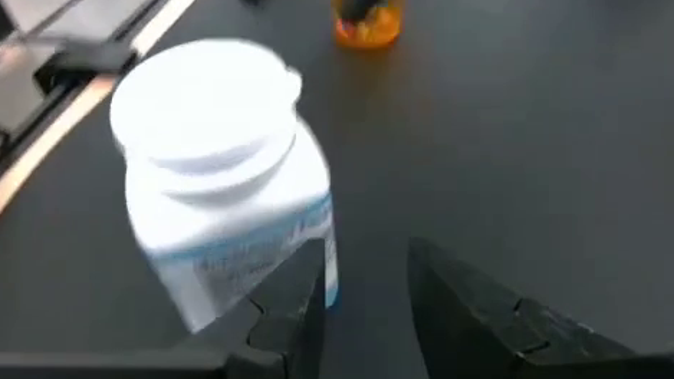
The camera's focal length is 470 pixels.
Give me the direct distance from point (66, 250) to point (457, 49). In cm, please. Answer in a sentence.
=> In the real scene, point (66, 250) and point (457, 49) are separated by 21.4 cm, point to point.
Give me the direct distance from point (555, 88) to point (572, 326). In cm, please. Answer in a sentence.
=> In the real scene, point (555, 88) and point (572, 326) are separated by 19.2 cm, point to point.
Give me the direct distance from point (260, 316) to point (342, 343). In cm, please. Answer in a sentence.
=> In the real scene, point (260, 316) and point (342, 343) are separated by 8.8 cm, point to point.
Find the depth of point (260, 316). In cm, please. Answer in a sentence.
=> In this image, the depth of point (260, 316) is roughly 6.7 cm.
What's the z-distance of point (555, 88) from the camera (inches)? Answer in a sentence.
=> The estimated depth of point (555, 88) from the camera is 9.0 in.
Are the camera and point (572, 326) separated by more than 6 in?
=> No
